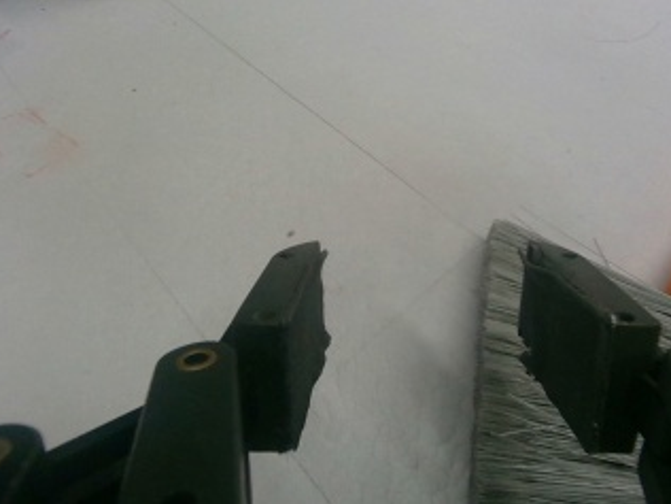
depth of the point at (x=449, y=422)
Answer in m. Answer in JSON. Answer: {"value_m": 0.129}
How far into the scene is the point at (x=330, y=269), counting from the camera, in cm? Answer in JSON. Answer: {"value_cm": 16.1}
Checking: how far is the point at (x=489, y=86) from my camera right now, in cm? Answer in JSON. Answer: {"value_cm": 20.8}
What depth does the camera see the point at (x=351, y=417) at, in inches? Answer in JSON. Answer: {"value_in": 5.2}
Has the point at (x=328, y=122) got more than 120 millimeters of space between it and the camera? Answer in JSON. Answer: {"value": true}
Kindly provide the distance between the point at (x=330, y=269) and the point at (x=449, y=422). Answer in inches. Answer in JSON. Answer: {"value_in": 2.5}
